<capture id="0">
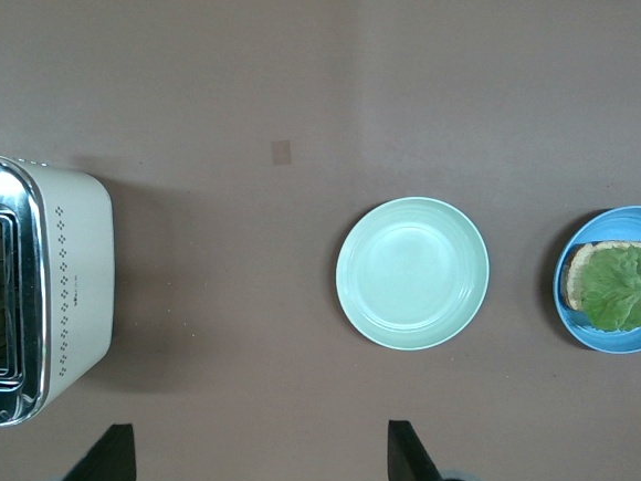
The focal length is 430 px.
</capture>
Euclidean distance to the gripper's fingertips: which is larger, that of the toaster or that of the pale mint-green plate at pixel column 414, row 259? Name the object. pale mint-green plate
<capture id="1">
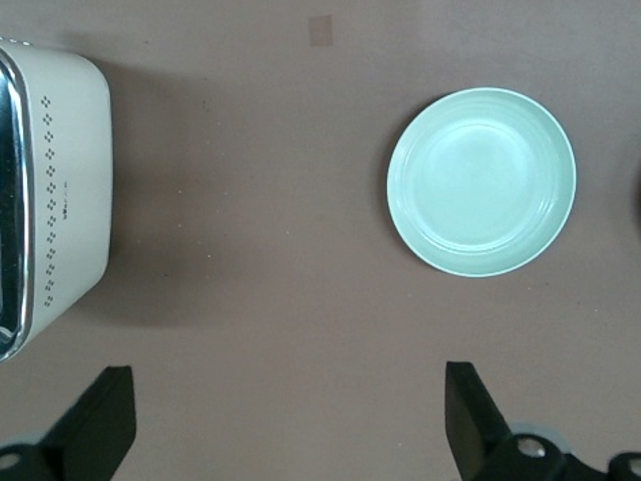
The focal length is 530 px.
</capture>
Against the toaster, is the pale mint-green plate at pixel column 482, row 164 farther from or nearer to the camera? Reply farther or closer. farther
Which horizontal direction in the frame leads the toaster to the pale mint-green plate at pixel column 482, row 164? right
